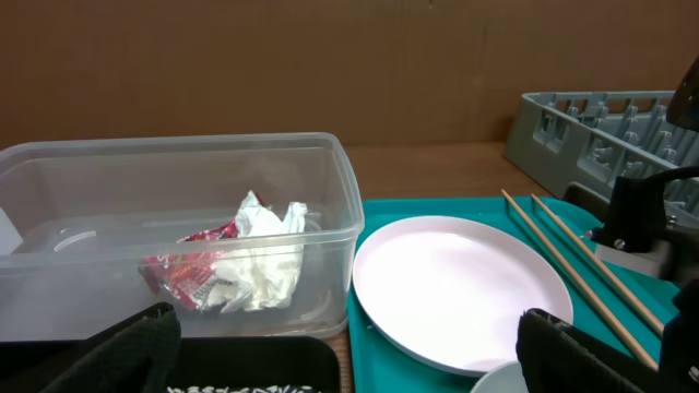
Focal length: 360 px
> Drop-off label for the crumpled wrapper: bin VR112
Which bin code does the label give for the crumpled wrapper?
VR112
> What's the depth to the point seen at (581, 248)? Measure in cm.
36.8
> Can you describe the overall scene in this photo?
A brown tabletop holds a clear plastic bin with crumpled red and white wrappers or tissue inside, next to a teal tray with a pale round plate and two thin wooden sticks. A grey rack stands at the back right, and dark gripper parts show along the edges. Behind everything is a plain brown surface.
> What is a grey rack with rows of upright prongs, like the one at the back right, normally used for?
It is normally used to hold dishes upright while they drain and dry.
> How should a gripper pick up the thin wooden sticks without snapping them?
Gently, near the middle
